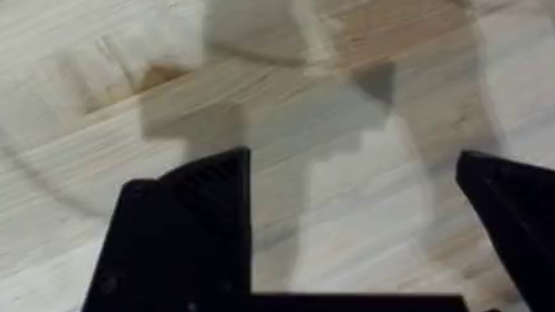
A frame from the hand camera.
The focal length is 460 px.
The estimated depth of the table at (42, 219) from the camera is 33.7 cm.
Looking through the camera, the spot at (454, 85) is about 38.3 cm away.
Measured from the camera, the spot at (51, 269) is 35.0 cm away.
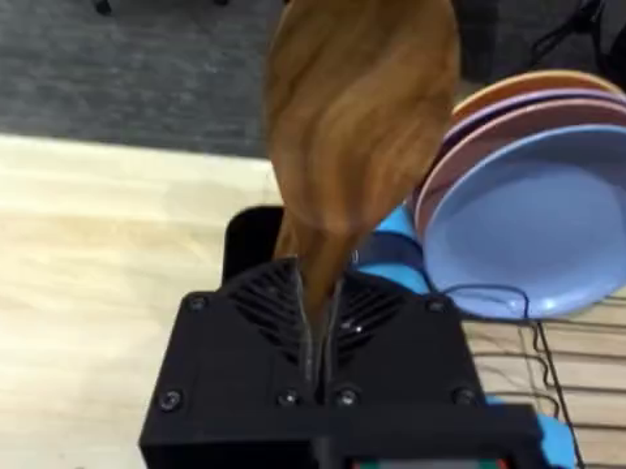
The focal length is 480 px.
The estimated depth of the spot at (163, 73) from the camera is 195.0 cm.
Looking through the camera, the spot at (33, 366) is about 34.6 cm away.
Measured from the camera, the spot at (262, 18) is 225.4 cm away.
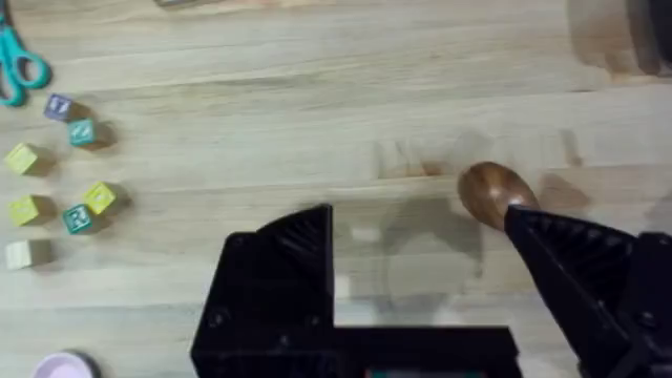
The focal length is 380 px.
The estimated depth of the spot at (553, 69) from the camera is 46.6 cm.
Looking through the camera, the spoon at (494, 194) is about 44.0 cm away.
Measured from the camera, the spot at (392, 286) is 45.1 cm away.
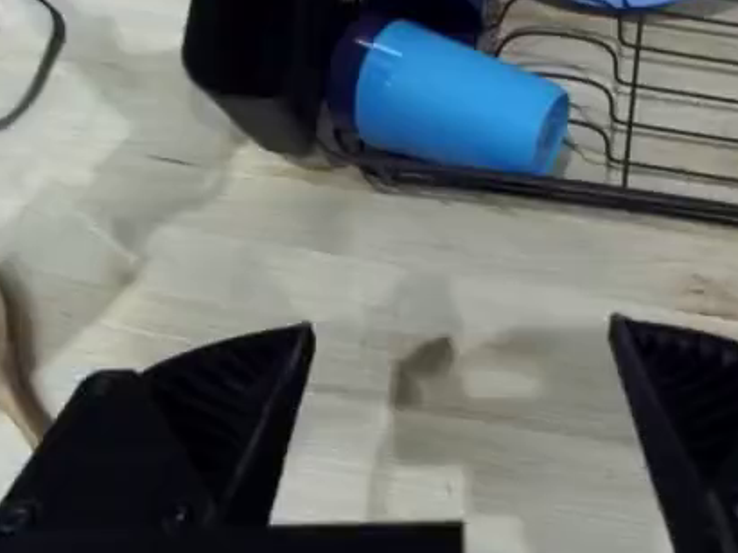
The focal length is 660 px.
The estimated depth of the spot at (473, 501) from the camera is 41.0 cm.
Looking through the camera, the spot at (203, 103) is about 47.3 cm away.
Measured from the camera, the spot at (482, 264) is 43.0 cm away.
